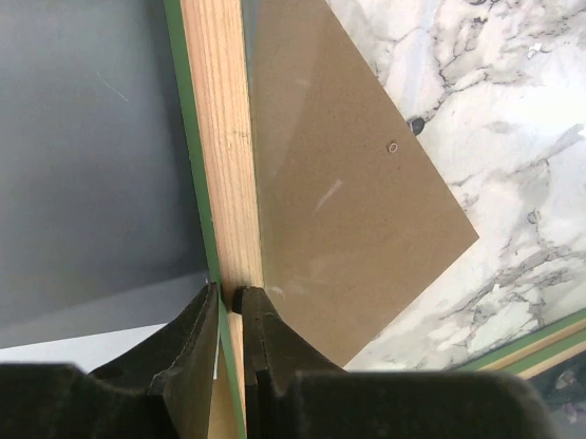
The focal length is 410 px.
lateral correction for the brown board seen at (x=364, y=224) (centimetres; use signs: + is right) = 6
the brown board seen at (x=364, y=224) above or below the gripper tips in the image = above
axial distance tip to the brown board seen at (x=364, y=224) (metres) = 0.04
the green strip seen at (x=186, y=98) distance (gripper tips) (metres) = 0.07
